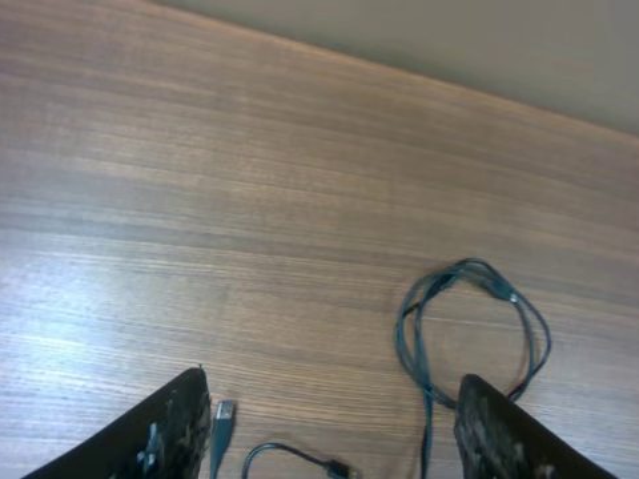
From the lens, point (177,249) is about 37.7 cm away.
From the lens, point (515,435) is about 6.5 cm away.
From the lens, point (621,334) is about 43.6 cm away.
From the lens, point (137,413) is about 7.2 cm away.
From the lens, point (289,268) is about 39.1 cm away.
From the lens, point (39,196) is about 36.9 cm away.
